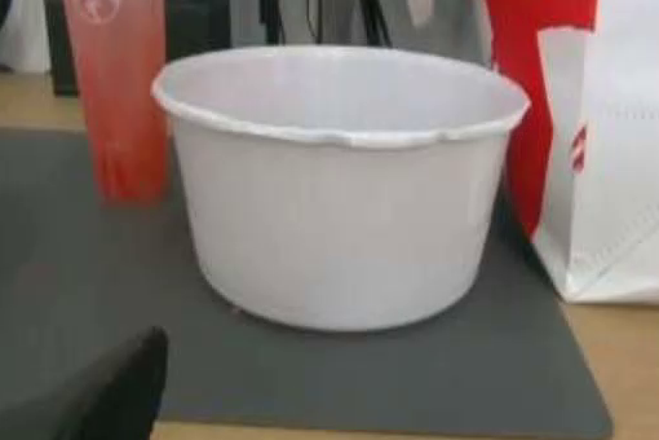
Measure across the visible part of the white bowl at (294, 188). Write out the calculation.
Physical size: about 18.1 cm
Edges: (184, 188), (496, 188)
Size in pixels = 496 - 184 = 312 px
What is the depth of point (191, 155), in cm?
34.6
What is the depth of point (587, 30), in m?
0.38
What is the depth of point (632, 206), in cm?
39.5
